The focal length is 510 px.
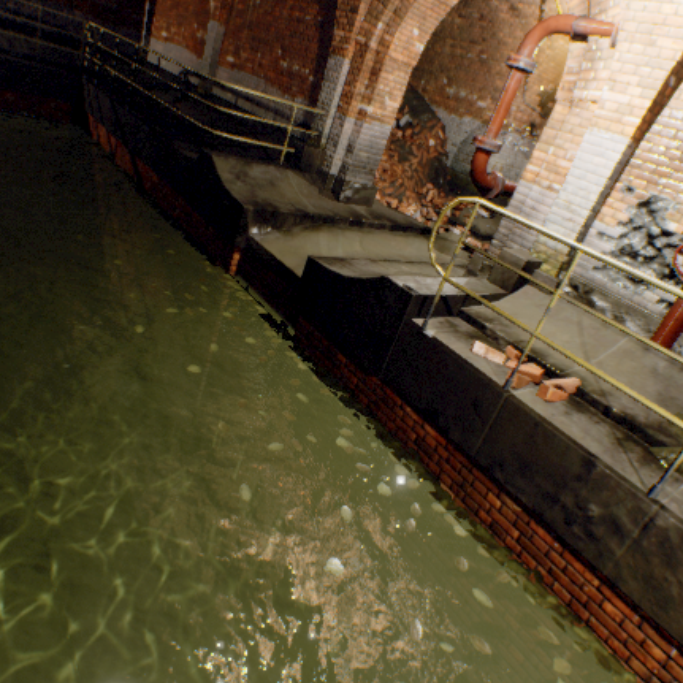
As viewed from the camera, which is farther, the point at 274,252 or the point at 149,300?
the point at 149,300

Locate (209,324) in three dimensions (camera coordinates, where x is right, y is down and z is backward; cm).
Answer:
(-217, -30, -823)

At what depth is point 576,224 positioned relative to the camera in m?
5.85

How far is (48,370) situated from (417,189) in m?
9.26

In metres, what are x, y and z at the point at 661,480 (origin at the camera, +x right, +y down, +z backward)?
(2.16, 0.93, -3.58)

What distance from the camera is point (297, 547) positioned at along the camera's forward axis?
680 cm

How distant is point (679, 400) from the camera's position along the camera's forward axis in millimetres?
4868

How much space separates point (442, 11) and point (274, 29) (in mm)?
3942

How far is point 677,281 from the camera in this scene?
17.5 ft

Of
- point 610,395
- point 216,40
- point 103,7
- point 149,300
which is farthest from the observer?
point 103,7

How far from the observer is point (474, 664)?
4.84 metres

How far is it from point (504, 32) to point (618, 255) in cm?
815

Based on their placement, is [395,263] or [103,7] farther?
[103,7]

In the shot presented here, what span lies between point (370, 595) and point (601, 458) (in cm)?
318

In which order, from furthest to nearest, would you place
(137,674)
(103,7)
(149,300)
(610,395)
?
1. (103,7)
2. (149,300)
3. (137,674)
4. (610,395)

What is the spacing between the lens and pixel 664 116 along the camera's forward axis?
5.27 meters

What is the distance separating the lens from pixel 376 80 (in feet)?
27.0

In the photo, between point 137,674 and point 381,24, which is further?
point 381,24

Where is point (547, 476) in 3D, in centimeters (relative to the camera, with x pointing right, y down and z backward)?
(160, 104, -410)

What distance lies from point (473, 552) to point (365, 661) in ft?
7.46

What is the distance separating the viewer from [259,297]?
746cm

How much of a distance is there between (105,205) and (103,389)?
473 centimetres

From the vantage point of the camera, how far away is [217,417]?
8.63 meters
